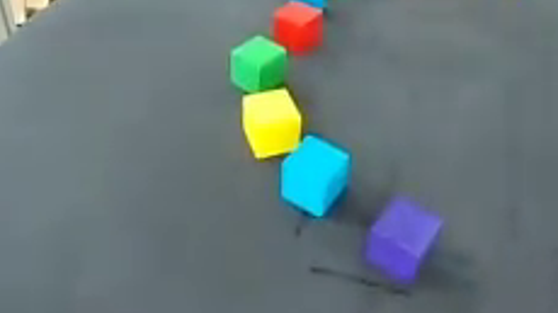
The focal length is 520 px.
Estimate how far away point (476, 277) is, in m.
0.288
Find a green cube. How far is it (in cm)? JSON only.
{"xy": [260, 61], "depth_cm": 36.0}
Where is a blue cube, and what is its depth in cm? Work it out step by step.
Pixel: (314, 178)
Edges: (298, 206), (330, 143)
Apparent size = √((330 − 298)² + (206 − 143)²) = 71 px
True size ≈ 4.2 cm
Distance from the camera = focal length × true size / apparent size = 520 × 4.2 / 71 = 30.8 cm
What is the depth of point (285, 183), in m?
0.304
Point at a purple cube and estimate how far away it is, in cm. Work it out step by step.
Pixel: (406, 231)
Edges: (384, 271), (418, 206)
Apparent size = √((418 − 384)² + (271 − 206)²) = 73 px
True size ≈ 4.0 cm
Distance from the camera = focal length × true size / apparent size = 520 × 4.0 / 73 = 28.5 cm
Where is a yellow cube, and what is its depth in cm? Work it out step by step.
Pixel: (270, 117)
Edges: (266, 93), (278, 153)
Apparent size = √((278 − 266)² + (153 − 93)²) = 61 px
True size ≈ 3.9 cm
Distance from the camera = focal length × true size / apparent size = 520 × 3.9 / 61 = 33.2 cm
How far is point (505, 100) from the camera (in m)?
0.402
